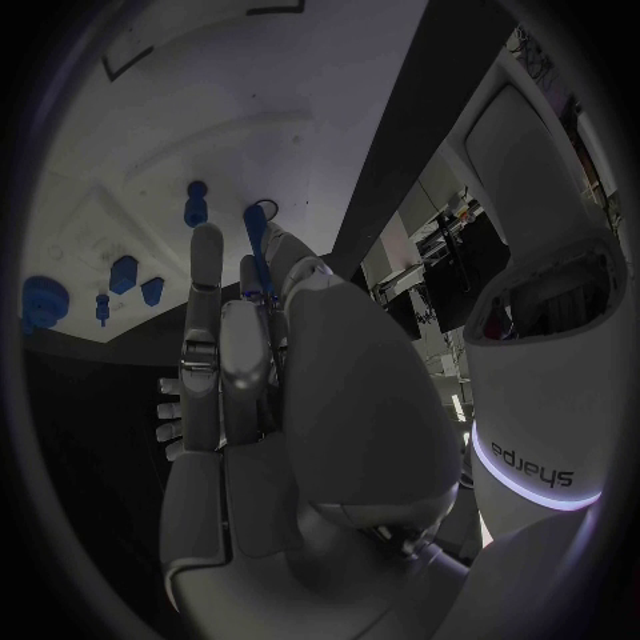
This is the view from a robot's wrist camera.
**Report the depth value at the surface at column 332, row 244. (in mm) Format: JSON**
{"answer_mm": 233}

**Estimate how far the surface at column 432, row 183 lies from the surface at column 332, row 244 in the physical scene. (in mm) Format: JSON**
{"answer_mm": 973}

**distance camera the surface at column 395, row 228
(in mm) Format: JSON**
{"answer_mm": 1374}

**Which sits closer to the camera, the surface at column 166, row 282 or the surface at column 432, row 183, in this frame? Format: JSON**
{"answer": "surface at column 166, row 282"}

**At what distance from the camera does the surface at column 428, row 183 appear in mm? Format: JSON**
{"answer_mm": 785}

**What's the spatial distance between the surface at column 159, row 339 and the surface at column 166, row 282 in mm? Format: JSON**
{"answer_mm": 193}

